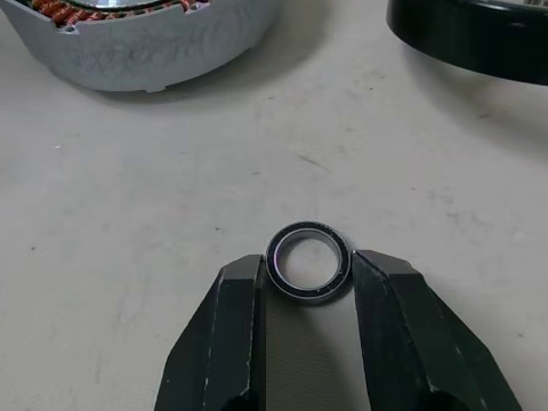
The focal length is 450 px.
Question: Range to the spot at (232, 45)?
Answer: Around 13.7 cm

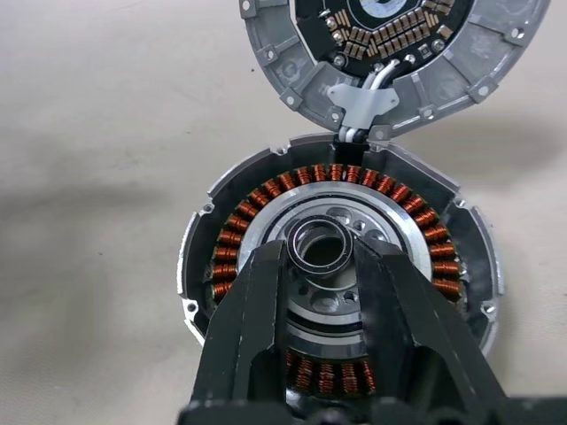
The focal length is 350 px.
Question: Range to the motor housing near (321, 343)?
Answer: Around 9.5 cm

